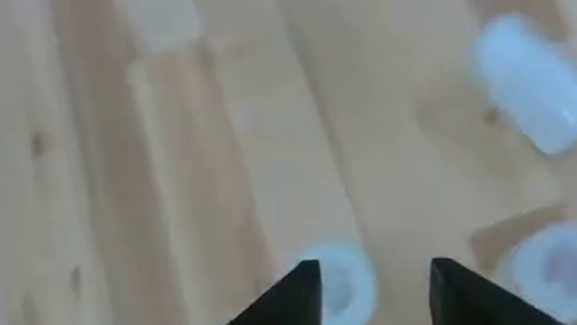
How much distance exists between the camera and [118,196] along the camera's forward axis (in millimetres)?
258

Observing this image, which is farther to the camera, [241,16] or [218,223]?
[241,16]

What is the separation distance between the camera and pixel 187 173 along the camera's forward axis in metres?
0.256

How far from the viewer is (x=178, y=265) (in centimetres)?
24.1

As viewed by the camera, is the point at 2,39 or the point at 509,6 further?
the point at 2,39

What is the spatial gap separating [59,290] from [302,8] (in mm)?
188

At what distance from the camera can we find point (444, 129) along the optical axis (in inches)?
9.42

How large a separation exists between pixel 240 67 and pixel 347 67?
5.6 centimetres

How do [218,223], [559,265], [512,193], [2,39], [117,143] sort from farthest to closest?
1. [2,39]
2. [117,143]
3. [218,223]
4. [512,193]
5. [559,265]

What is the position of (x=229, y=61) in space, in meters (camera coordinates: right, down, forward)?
(-0.030, -0.053, 0.273)

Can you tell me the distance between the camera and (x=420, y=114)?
0.800 ft

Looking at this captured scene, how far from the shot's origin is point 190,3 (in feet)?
0.949

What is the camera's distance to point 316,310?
0.086 meters

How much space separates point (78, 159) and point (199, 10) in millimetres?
103

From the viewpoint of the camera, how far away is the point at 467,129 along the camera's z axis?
0.778 ft

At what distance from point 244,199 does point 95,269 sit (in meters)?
0.080

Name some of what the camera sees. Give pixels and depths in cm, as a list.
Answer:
- capped bottle [339,288]: 16.5 cm

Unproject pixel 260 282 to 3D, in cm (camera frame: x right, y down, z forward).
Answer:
(-1.3, 5.5, 23.1)
